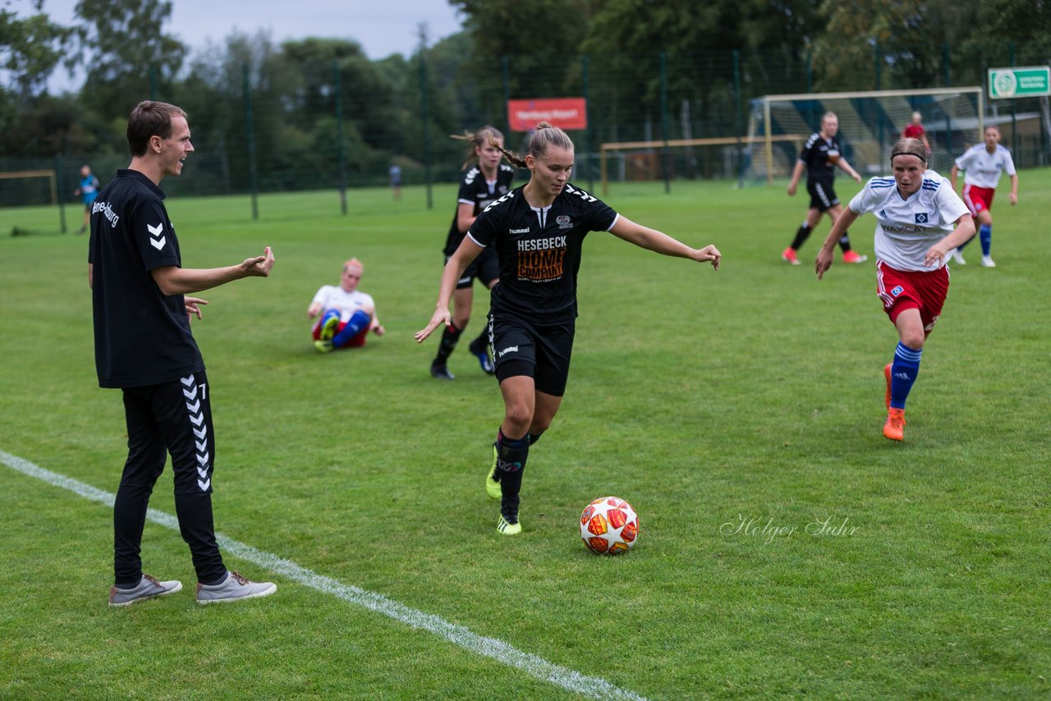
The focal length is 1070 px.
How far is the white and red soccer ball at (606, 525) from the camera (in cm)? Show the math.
Endpoints: (579, 525), (639, 525)
Physical size ≈ 28.9 cm
Size in the image = 639 − 579 = 60 px
Depth = focal length × physical size ÷ size in the image = 1070 × 28.9 ÷ 60 = 515.4 cm
